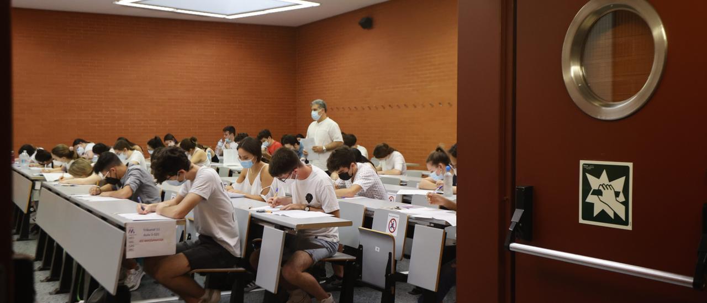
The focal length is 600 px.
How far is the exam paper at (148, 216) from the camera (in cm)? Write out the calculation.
Opposite edges: (117, 214), (172, 219)
Actual size ≈ 35.2 cm
Size in the image = √((172 - 117)² + (219 - 214)²) = 55 px
Depth = focal length · actual size / size in the image = 600 · 35.2 / 55 = 384.0 cm
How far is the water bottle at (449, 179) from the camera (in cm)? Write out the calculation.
Opposite edges: (448, 165), (448, 196)
Actual size ≈ 26.7 cm
Size in the image = 196 - 165 = 31 px
Depth = focal length · actual size / size in the image = 600 · 26.7 / 31 = 516.8 cm
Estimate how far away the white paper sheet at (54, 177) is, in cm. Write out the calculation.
Opposite edges: (43, 175), (64, 175)
Actual size ≈ 25.6 cm
Size in the image = 64 - 43 = 21 px
Depth = focal length · actual size / size in the image = 600 · 25.6 / 21 = 731.4 cm
